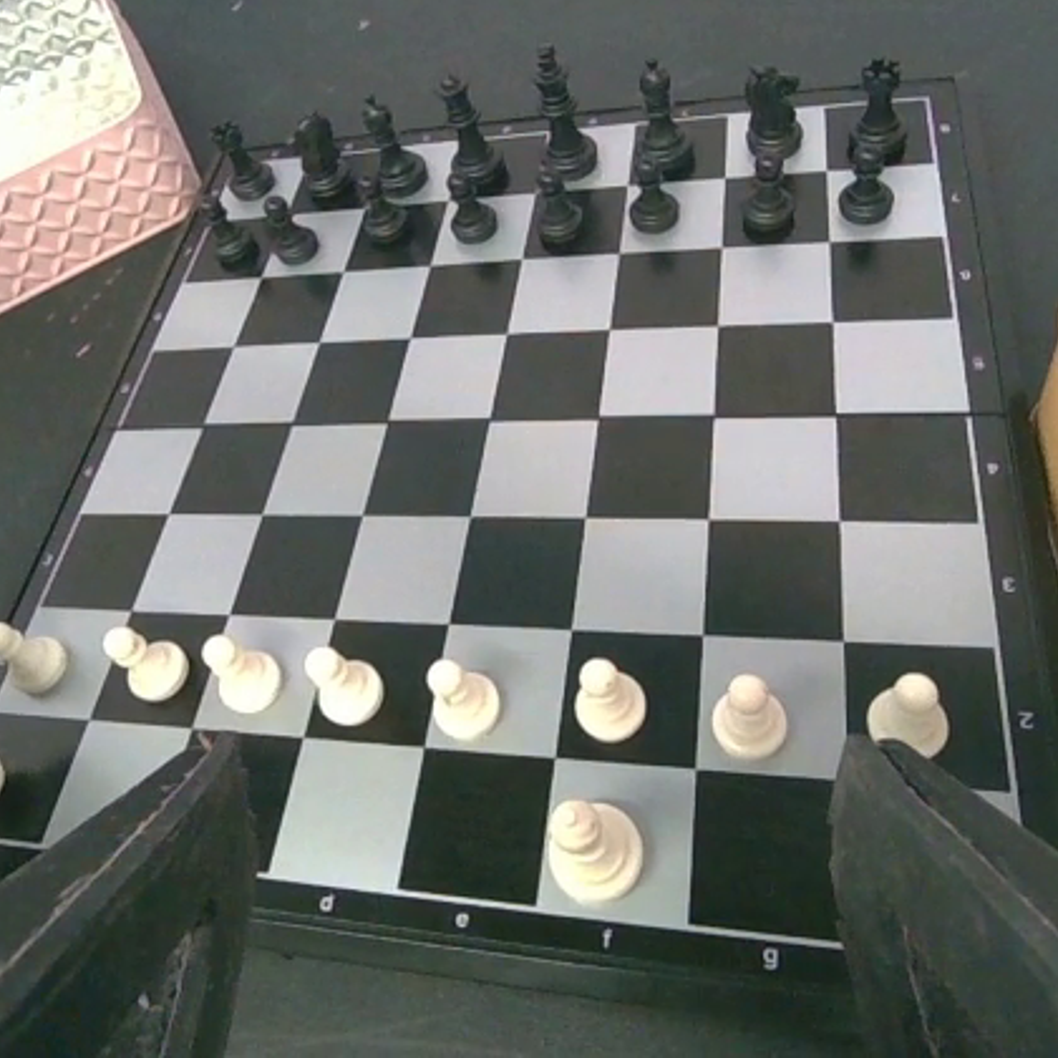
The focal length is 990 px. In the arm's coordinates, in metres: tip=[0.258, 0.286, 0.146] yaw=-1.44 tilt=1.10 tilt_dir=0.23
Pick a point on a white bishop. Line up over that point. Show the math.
White bishop: pixel (593, 855)
Going straight down, the gripper lands at: (672, 991)
Offset right in the picture ≈ -0.012 m
Offset up in the picture ≈ 0.023 m
Picture right, in the arm's axes = (cos(yaw), sin(yaw)) = (cos(-1.44), sin(-1.44)) = (0.130, -0.991)
Picture up, in the arm's axes = (-sin(yaw), cos(yaw)) = (0.991, 0.130)
Move = offset right × picture right + offset up × picture up = -0.012 × (0.130, -0.991) + 0.023 × (0.991, 0.130) = (0.021, 0.015) m
Goal = tip + move = (0.258, 0.286) + (0.021, 0.015) = (0.279, 0.301) m
Distance to move = √(0.021² + 0.015²) = 0.026 m
Already lined up (within 0.02 m)? 0.026 ≥ 0.02, so no
